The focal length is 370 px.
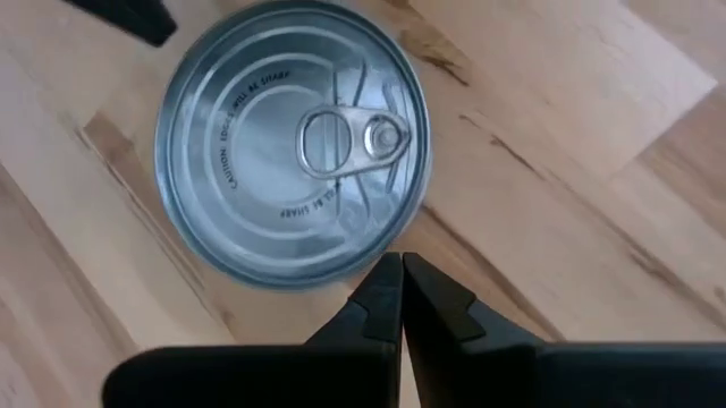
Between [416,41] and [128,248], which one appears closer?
[416,41]

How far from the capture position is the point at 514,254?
0.125 meters

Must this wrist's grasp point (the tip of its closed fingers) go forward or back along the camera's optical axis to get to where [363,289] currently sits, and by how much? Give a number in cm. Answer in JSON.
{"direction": "back", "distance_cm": 3.0}

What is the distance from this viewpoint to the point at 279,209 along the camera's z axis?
0.121 meters

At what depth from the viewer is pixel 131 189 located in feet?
0.518

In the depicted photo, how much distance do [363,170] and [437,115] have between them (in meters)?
0.035

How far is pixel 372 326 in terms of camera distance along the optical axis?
2.49 inches

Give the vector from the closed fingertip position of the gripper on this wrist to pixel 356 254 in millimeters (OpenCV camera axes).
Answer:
(-15, -2, 11)

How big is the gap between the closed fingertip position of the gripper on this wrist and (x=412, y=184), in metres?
0.029

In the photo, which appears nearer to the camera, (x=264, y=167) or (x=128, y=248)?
(x=264, y=167)

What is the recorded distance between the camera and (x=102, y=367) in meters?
0.161

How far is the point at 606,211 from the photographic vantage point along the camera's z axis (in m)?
0.119

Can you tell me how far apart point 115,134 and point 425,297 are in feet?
0.517

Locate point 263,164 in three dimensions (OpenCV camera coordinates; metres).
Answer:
(-0.035, -0.013, 0.121)

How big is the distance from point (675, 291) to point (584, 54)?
0.081 m

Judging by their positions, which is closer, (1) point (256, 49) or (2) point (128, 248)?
(1) point (256, 49)

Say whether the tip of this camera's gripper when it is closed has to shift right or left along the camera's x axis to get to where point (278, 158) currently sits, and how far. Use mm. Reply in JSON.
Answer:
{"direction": "left", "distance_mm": 41}

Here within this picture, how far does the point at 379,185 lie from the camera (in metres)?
0.121

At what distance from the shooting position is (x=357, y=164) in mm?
121

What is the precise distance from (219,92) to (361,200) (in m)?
0.056

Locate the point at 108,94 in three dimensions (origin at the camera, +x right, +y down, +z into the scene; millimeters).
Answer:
(-116, -49, 161)

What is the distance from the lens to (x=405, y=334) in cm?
9.4

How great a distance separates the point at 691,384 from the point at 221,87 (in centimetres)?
12.4

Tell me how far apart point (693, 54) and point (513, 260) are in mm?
85

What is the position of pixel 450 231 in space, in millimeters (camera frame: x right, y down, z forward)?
(28, 9, 130)
